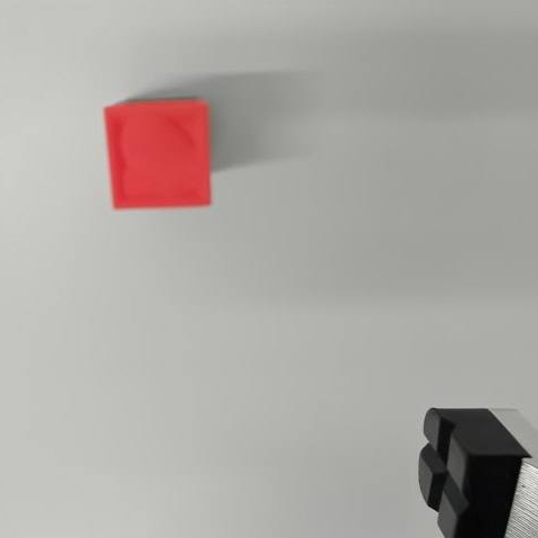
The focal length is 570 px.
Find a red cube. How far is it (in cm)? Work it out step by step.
Location: (159, 154)
Edge pixels: (107, 155), (208, 152)
Size in pixels = √((208 - 107)² + (155 - 152)²) = 101 px
Real size ≈ 5.4 cm
Distance = focal length × real size / size in pixels = 570 × 5.4 / 101 = 30.5 cm
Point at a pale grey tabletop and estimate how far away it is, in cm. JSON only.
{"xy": [201, 337], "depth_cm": 45.2}
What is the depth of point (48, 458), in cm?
48.7
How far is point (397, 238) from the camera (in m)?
0.428
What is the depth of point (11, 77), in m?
0.388
